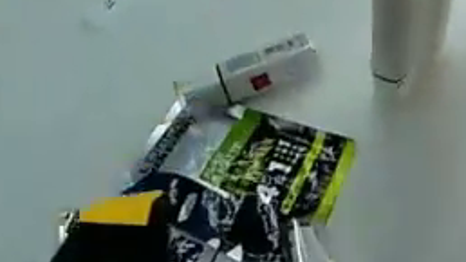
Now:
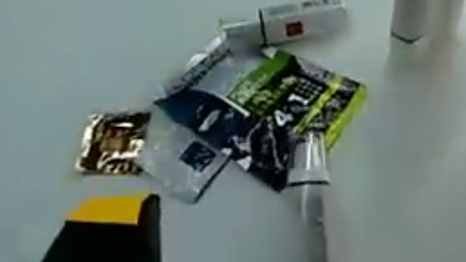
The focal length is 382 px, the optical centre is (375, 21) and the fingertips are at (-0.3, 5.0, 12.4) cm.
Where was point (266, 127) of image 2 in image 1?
[251, 207]
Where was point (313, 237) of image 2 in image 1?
out of view
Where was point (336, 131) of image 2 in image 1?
[330, 200]
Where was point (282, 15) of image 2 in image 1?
[244, 68]
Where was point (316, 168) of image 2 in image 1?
[320, 258]
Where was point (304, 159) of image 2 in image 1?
[302, 251]
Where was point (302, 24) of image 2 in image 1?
[268, 75]
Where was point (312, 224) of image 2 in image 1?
out of view
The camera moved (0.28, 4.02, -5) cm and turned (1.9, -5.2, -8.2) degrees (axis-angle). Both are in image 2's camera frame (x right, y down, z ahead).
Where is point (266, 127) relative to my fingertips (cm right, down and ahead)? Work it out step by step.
Same point in image 1: (251, 207)
Lens distortion: too large to triangulate
Depth by eye: about 28.1 cm
Right of the camera: about -8.5 cm
Down from the camera: about 8.2 cm
Offset = (right, down, depth) - fingertips = (-8.5, 8.2, 28.1) - (-0.3, 5.0, 12.4) = (-8.2, 3.2, 15.7) cm
Between the fingers? no
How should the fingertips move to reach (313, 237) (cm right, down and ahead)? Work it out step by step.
Same point in image 1: out of view, so can't triangulate
Depth by eye: about 19.3 cm
Right of the camera: about -3.6 cm
Down from the camera: about 12.4 cm
Offset = (right, down, depth) - fingertips = (-3.6, 12.4, 19.3) - (-0.3, 5.0, 12.4) = (-3.3, 7.4, 6.9) cm
Between the fingers? no
